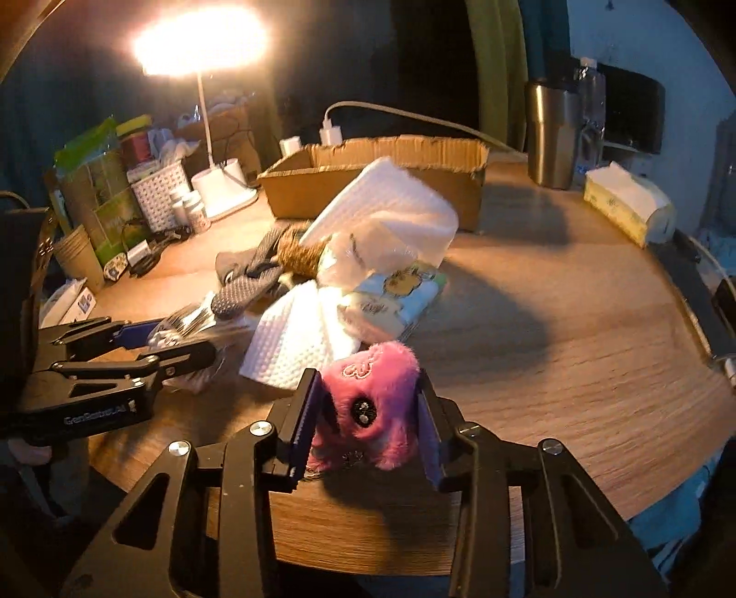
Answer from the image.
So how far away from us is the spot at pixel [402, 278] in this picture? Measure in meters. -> 0.188
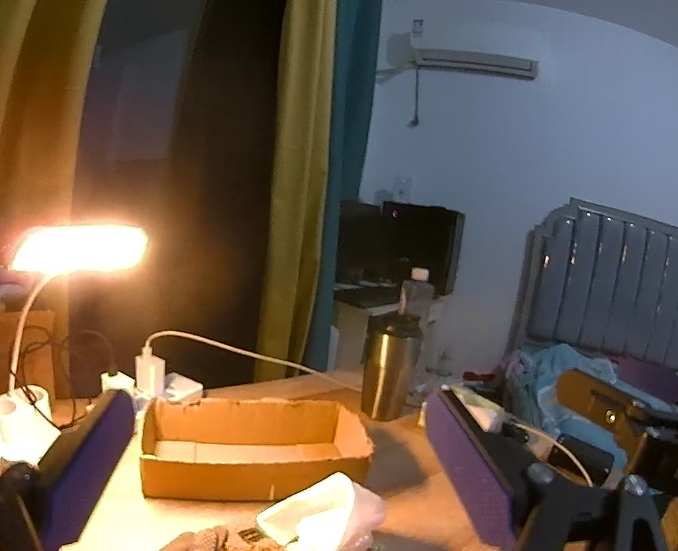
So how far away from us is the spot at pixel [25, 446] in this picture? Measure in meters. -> 0.291
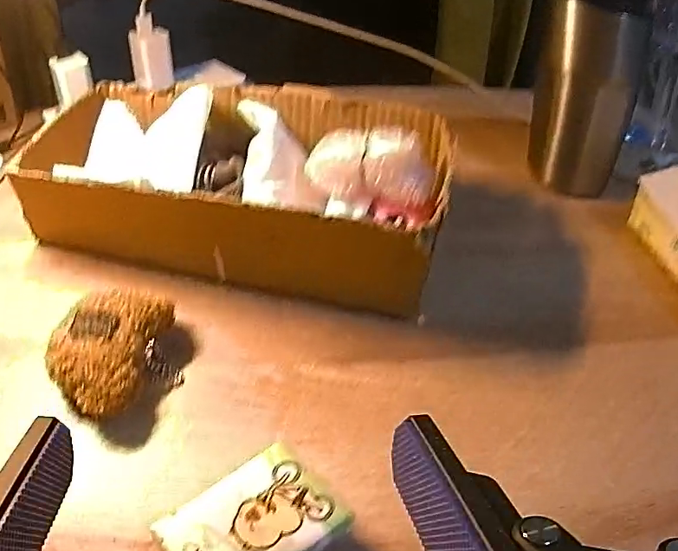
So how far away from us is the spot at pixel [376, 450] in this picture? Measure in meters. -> 0.234
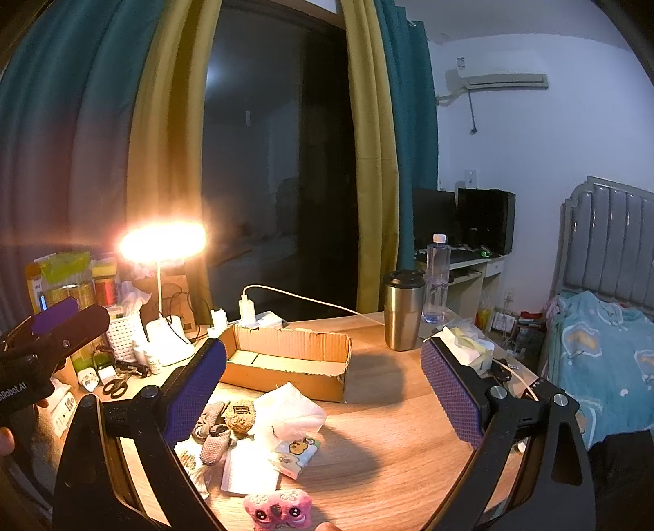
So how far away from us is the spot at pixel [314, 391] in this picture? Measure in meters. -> 0.378
